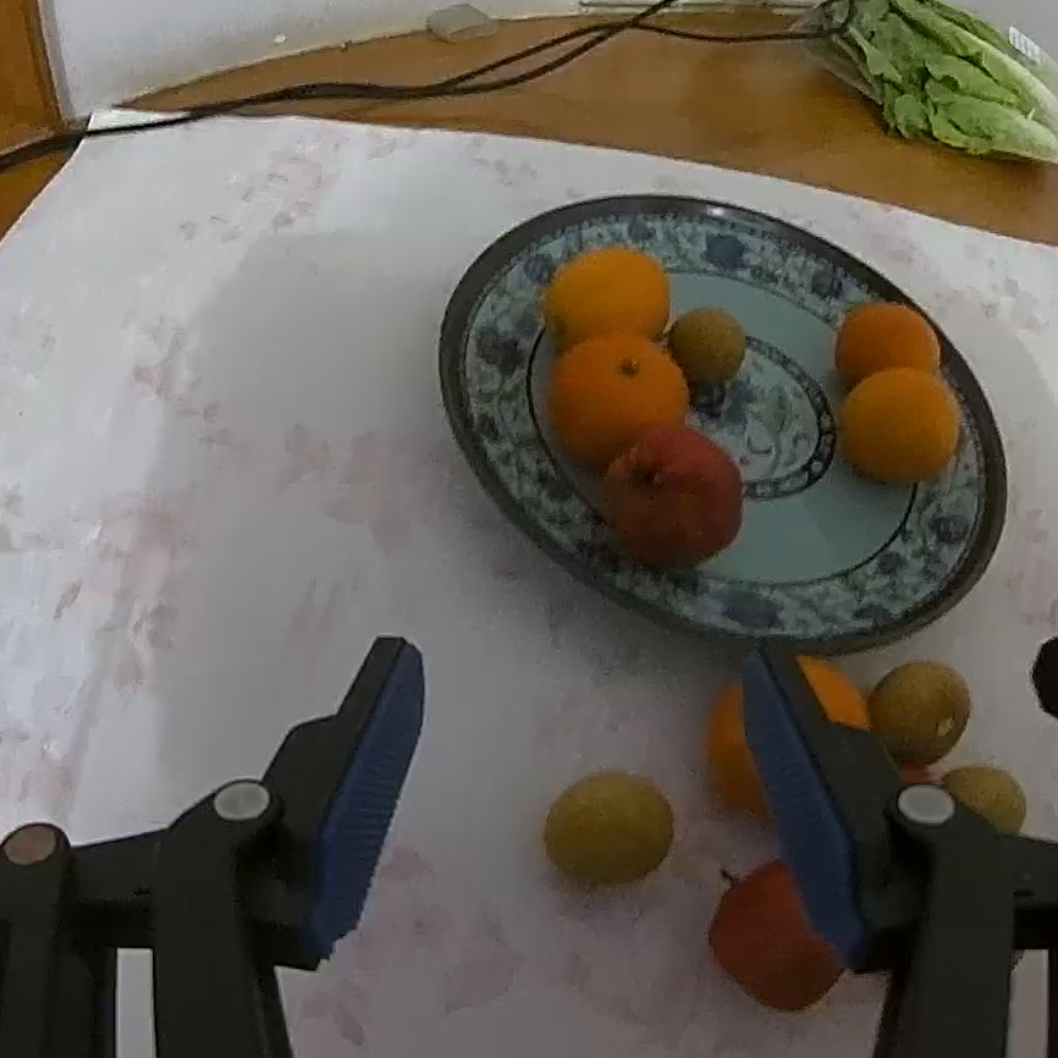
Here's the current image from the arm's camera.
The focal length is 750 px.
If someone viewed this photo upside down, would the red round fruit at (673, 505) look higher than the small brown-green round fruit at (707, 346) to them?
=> yes
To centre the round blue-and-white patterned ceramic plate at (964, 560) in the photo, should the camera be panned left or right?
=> right
